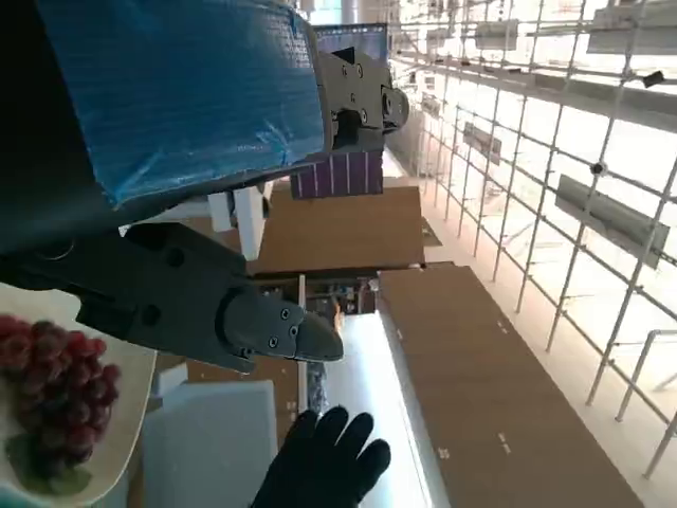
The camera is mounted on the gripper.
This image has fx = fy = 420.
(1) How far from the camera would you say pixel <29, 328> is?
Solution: 0.311 m
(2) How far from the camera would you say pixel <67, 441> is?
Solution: 0.324 m
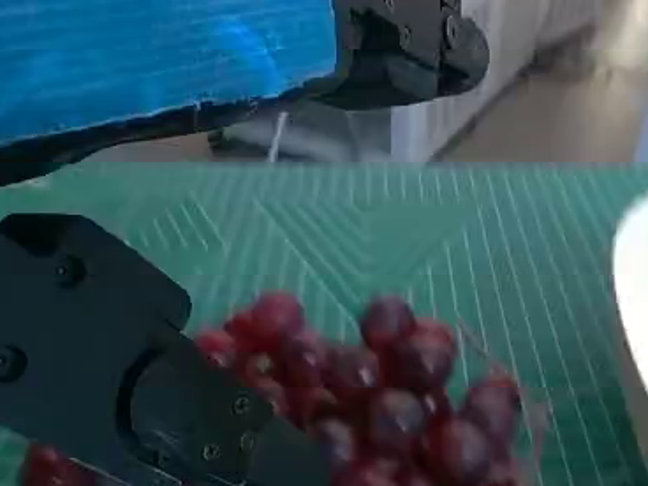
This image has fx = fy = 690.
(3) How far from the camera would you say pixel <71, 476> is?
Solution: 0.184 m
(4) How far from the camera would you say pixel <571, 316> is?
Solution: 0.294 m
